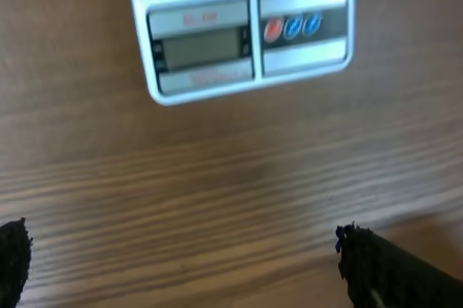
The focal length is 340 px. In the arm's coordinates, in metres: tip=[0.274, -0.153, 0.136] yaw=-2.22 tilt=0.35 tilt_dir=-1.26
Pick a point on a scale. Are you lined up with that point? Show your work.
Scale: pixel (243, 8)
Going straight down, the gripper lands at: (149, 134)
Error right in the image ≈ 0.060 m
Error up in the image ≈ 0.085 m
Image right, in the arm's axes = (cos(yaw), sin(yaw)) = (cos(-2.22), sin(-2.22)) = (-0.605, -0.797)
Image up, in the arm's axes = (-sin(yaw), cos(yaw)) = (0.797, -0.605)
Move = error right · image right + error up · image up = 0.060 · (-0.605, -0.797) + 0.085 · (0.797, -0.605) = (0.031, -0.099) m
Target = tip + move = (0.274, -0.153) + (0.031, -0.099) = (0.305, -0.252) m
Length of the move = √(0.031² + (-0.099)²) = 0.104 m
Lined up (within 0.02 m)? 0.104 ≥ 0.02, so no
